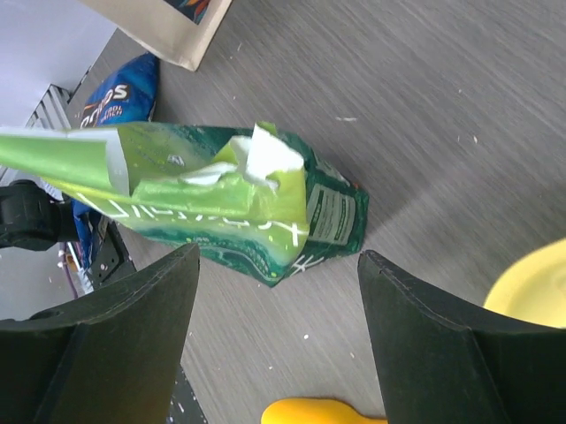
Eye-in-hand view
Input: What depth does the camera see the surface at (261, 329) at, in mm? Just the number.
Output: 409
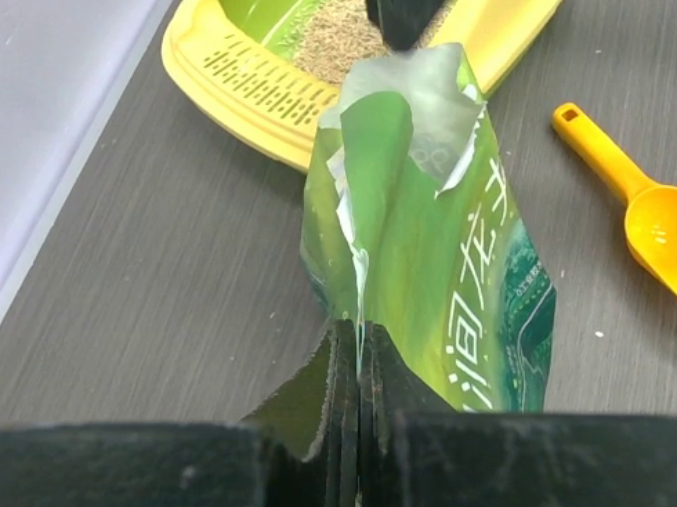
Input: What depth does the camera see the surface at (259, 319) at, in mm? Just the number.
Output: 461
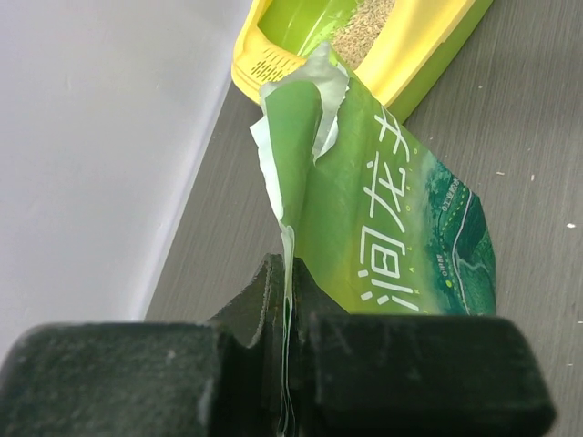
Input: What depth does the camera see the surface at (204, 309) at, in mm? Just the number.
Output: 509
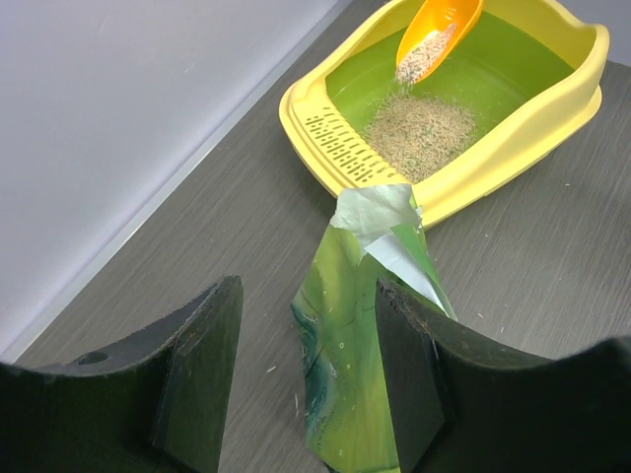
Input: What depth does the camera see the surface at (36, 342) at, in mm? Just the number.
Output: 496
